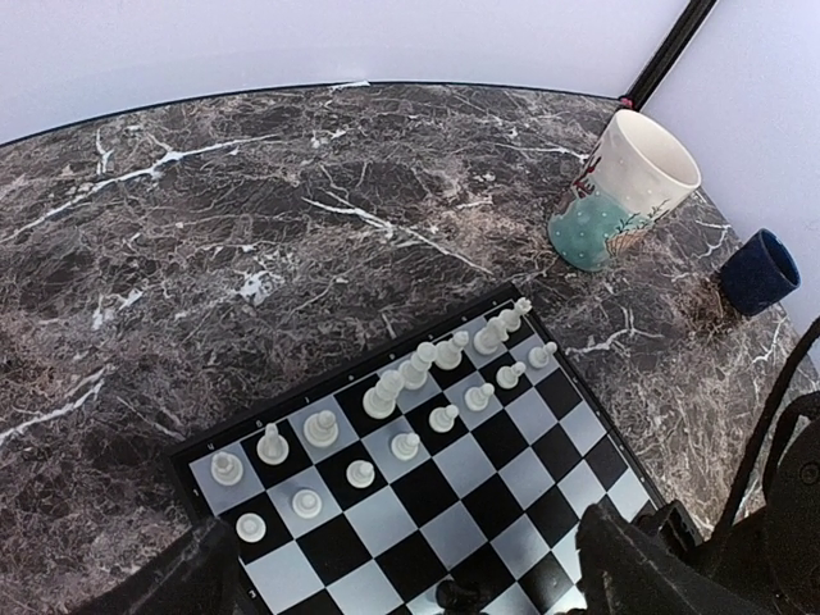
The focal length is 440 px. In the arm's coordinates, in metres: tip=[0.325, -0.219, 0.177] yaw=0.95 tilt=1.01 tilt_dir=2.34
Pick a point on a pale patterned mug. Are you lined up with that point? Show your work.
Pale patterned mug: pixel (638, 172)
Going straight down, the gripper lands at: (333, 550)
Error right in the image: about 0.197 m
Error up in the image: about 0.240 m
Image right, in the arm's axes = (cos(yaw), sin(yaw)) = (cos(0.95), sin(0.95)) = (0.582, 0.813)
Image up, in the arm's axes = (-sin(yaw), cos(yaw)) = (-0.813, 0.582)
Move = error right * image right + error up * image up = 0.197 * (0.582, 0.813) + 0.240 * (-0.813, 0.582) = (-0.080, 0.300) m
Goal = tip + move = (0.325, -0.219) + (-0.080, 0.300) = (0.245, 0.081) m
Length of the move = sqrt((-0.080)^2 + 0.300^2) = 0.310 m
Lined up (within 0.02 m)? 0.310 >= 0.02, so no
